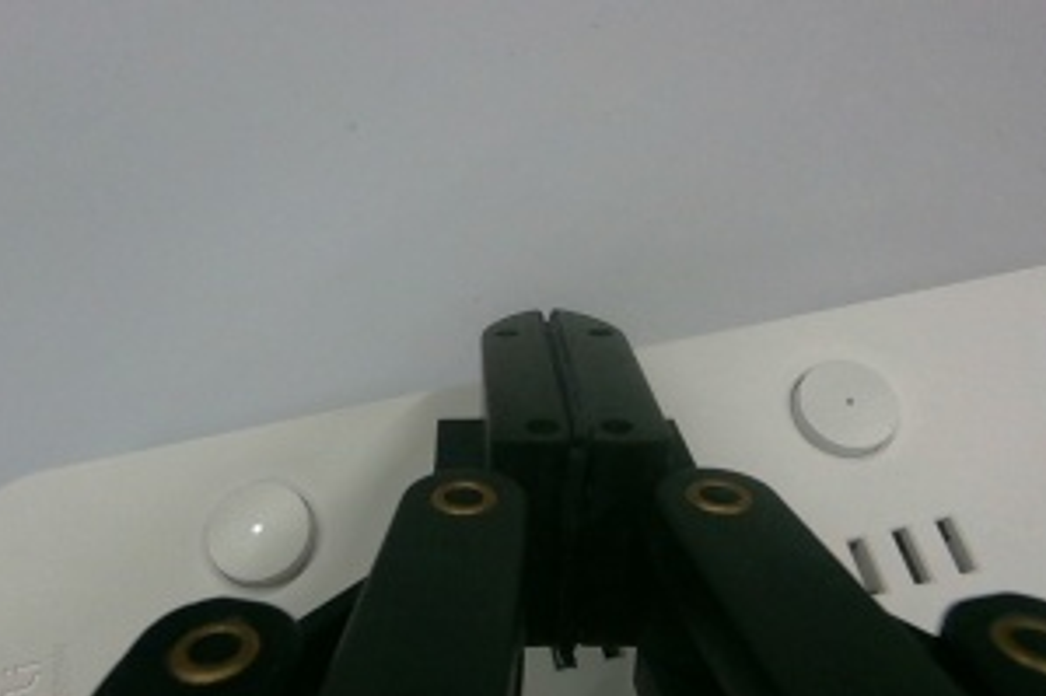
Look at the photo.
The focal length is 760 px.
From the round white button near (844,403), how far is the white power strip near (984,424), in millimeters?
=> Approximately 21 millimeters
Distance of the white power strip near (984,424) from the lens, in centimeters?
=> Approximately 11.1 centimeters
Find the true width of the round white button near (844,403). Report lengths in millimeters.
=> Approximately 15 millimeters
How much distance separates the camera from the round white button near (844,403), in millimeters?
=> Approximately 111 millimeters
